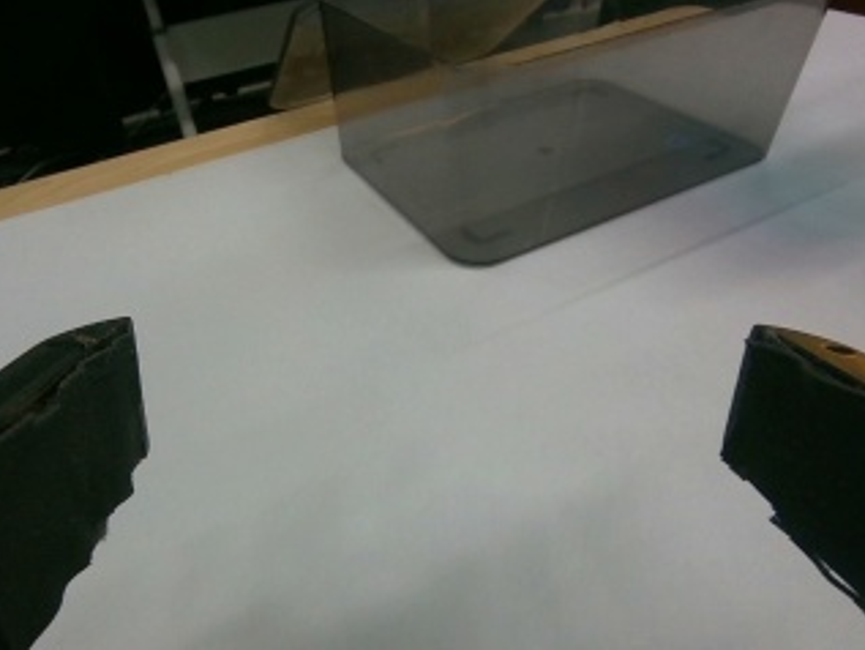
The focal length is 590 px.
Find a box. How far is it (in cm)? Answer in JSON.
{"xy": [541, 110], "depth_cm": 25.3}
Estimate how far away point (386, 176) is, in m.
0.336
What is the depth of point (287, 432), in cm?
23.2
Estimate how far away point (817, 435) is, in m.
0.074
